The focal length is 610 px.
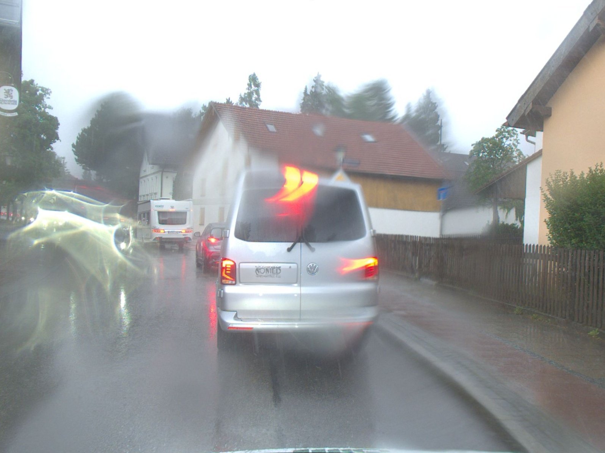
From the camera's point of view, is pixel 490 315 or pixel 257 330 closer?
pixel 257 330

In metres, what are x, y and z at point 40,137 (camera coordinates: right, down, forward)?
(-15.07, -4.89, 35.27)

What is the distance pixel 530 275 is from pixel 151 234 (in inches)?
985

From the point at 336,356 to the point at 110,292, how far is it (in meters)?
13.9

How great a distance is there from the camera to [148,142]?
63.9 meters

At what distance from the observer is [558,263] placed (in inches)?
360

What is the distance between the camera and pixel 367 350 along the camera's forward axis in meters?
6.65

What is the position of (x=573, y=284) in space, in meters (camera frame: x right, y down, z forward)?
(3.97, 0.81, 8.91)

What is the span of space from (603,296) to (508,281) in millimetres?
2604

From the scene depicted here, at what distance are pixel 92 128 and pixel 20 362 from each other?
78.3m

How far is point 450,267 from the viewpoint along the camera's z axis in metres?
13.3

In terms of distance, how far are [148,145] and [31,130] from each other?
29.5m

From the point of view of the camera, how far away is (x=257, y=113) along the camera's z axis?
43769 millimetres

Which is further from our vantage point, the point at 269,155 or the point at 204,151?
the point at 204,151

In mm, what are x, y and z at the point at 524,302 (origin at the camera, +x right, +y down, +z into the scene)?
(3687, 1198, 10100)

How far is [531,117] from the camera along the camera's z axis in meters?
14.6

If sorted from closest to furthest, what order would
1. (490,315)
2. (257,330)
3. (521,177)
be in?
(257,330), (490,315), (521,177)

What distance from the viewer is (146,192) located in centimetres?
6992

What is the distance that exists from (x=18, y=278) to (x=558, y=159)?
13.5m

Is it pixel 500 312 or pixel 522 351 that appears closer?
pixel 522 351

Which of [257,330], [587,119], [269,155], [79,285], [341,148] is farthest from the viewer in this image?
[341,148]

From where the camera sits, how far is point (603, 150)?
42.2 ft

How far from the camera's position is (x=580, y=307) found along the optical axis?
8.60m
